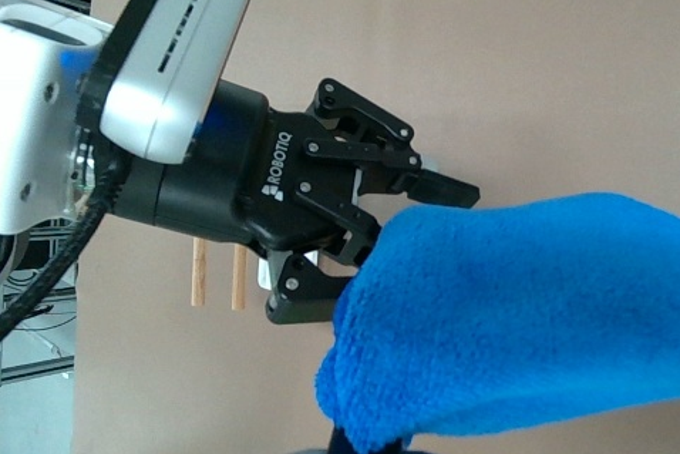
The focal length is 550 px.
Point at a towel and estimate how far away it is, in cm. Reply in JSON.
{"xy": [485, 320], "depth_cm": 14.0}
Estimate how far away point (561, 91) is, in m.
0.516
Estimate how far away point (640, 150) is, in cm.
47.4
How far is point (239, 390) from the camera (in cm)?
82.6
